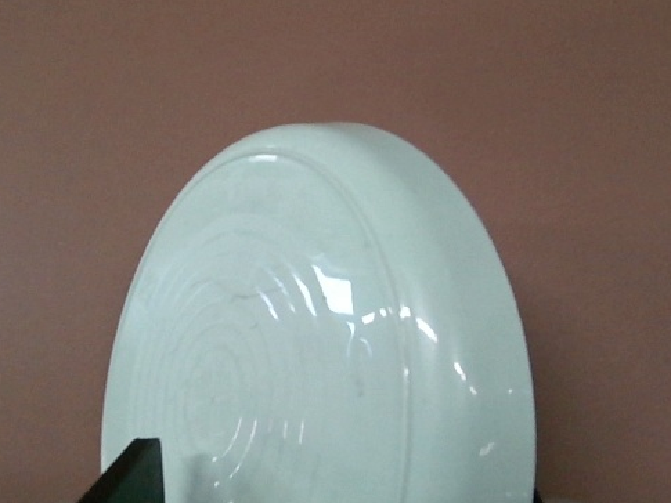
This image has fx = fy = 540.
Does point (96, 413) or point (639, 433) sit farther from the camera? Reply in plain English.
Comparing how far point (96, 413) and point (639, 433) are from the camera, the farther is point (96, 413).
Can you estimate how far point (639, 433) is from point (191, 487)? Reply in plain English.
As the crow flies, point (191, 487) to point (639, 433) is 0.15 m.
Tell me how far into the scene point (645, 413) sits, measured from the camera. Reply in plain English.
Measured from the camera, point (645, 413) is 0.19 m away.
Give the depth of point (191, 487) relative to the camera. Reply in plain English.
Point (191, 487) is at a depth of 0.15 m.
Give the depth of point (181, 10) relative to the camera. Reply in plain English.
The distance between the lens and point (181, 10) is 0.29 m.
